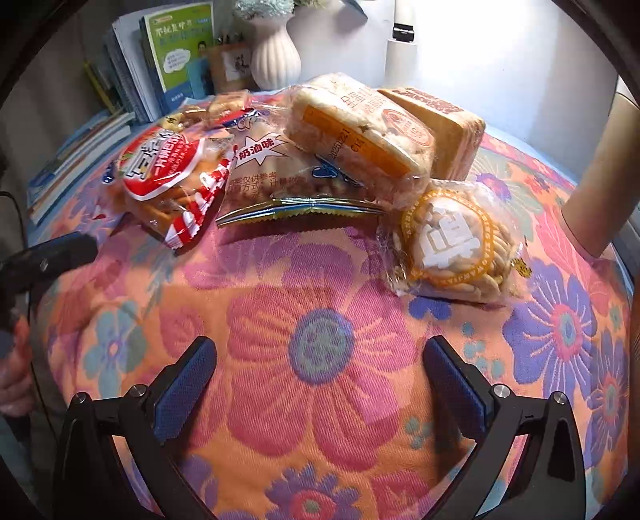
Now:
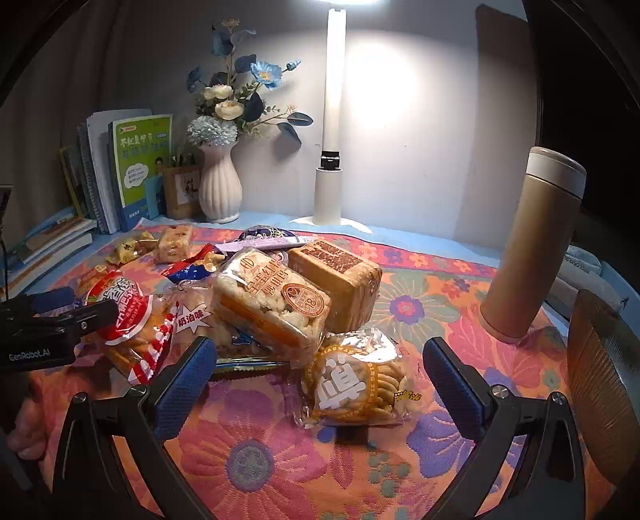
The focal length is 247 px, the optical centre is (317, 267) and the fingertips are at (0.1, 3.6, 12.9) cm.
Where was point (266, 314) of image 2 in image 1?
[365, 132]
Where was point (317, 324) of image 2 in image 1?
[427, 156]
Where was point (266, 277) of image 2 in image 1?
[361, 97]
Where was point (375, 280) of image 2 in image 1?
[479, 133]
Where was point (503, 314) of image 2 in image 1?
[586, 225]
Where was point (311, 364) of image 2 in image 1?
[411, 209]
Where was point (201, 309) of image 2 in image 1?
[270, 137]
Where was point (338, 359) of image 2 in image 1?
[447, 205]
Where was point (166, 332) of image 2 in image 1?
[220, 178]
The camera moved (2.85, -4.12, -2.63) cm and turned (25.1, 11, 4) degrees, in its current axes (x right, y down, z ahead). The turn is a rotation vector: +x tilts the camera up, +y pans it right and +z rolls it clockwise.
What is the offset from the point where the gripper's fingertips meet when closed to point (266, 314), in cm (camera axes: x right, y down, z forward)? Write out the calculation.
Match in image 1: (365, 132)
Lens distortion: too large to triangulate
Depth by eye ≈ 14.0 cm
Right of the camera = (x − centre x) × depth ÷ focal length = (266 − 317) × 14.0 ÷ 247 = -2.9 cm
Down from the camera = (y − centre y) × depth ÷ focal length = (314 − 267) × 14.0 ÷ 247 = 2.7 cm
From the fingertips = (right, down, depth) − fingertips = (-2.9, 2.7, 14.0) − (0.1, 3.6, 12.9) = (-3.0, -0.9, 1.1) cm
Would the fingertips close on that exact spot? maybe
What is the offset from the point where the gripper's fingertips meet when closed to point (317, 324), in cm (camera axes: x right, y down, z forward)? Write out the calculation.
Match in image 1: (427, 156)
Lens distortion: too large to triangulate
Depth by eye ≈ 14.7 cm
Right of the camera = (x − centre x) × depth ÷ focal length = (317 − 317) × 14.7 ÷ 247 = 0.0 cm
Down from the camera = (y − centre y) × depth ÷ focal length = (324 − 267) × 14.7 ÷ 247 = 3.4 cm
From the fingertips = (right, down, depth) − fingertips = (0.0, 3.4, 14.7) − (0.1, 3.6, 12.9) = (-0.1, -0.2, 1.8) cm
Would the fingertips close on that exact spot? no
